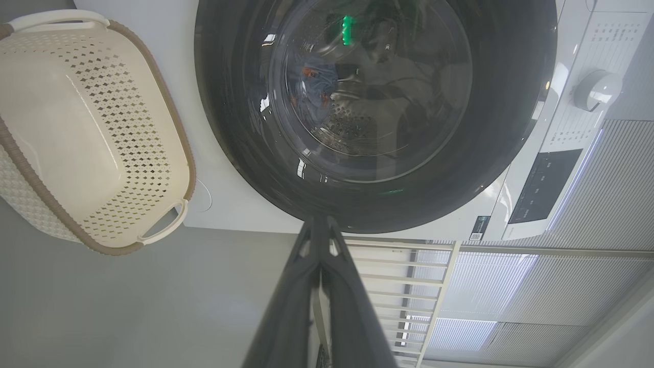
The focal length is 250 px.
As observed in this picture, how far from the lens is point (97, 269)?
0.400 meters

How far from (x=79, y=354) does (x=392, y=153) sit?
0.593 metres

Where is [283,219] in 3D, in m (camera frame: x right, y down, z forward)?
(-0.088, 0.085, 0.525)

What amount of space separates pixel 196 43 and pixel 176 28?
0.060 meters

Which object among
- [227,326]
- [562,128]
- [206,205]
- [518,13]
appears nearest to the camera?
[518,13]

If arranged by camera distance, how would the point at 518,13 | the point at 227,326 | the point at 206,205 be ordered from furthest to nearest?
the point at 227,326 > the point at 206,205 > the point at 518,13

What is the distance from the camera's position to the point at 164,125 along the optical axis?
0.425 meters

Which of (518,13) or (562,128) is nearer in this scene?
(518,13)

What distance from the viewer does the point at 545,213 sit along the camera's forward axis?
0.427 metres

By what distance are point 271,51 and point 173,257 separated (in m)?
0.512

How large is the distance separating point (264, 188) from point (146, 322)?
38.2 cm

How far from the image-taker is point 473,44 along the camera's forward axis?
12.60 inches

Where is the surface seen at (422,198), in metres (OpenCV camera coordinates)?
(0.157, 0.031, 0.403)

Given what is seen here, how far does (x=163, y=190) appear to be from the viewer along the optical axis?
0.441 m

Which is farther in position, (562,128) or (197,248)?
(197,248)

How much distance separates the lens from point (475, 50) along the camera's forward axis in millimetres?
321

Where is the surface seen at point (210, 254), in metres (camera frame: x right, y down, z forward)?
(-0.337, 0.220, 0.729)

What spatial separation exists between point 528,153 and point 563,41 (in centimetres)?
15.1

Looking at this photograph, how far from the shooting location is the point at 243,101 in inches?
14.57

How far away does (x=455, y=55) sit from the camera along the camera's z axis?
343 mm

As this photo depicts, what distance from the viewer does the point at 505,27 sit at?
28.0 centimetres

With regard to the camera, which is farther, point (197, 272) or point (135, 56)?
point (197, 272)

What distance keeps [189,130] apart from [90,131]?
0.512 feet
